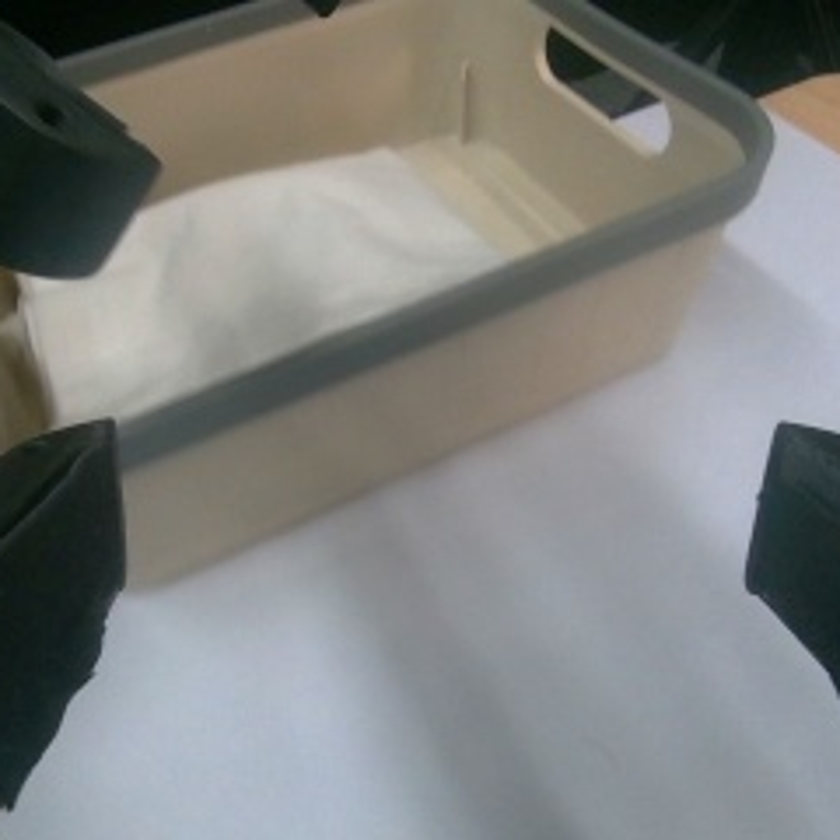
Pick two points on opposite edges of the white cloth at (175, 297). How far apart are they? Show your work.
Physical size ≈ 16.5 cm
Opposite edges: (31, 358), (429, 193)
Size in the image = √((429 - 31)² + (358 - 193)²) = 431 px
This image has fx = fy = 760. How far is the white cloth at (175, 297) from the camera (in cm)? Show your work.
Depth = focal length × physical size / size in the image = 760 × 16.5 / 431 = 29.1 cm
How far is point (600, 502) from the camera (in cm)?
25.7
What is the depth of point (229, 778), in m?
0.215
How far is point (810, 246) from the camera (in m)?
0.323
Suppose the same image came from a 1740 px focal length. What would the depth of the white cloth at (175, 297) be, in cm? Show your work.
Depth = focal length × physical size / size in the image = 1740 × 16.5 / 431 = 66.6 cm
